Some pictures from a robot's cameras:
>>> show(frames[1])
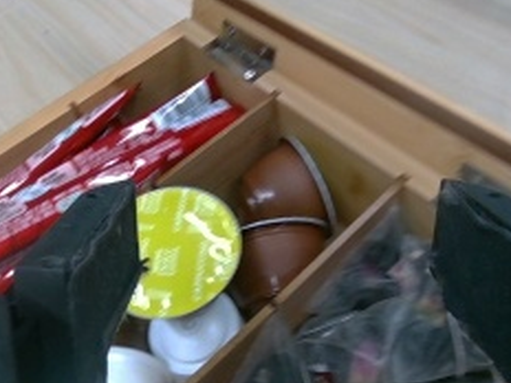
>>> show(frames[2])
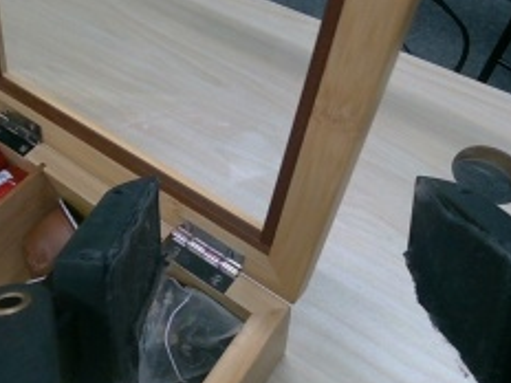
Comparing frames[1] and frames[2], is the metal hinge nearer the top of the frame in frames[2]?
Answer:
No.
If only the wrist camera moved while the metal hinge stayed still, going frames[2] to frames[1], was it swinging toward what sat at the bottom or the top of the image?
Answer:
The bottom.
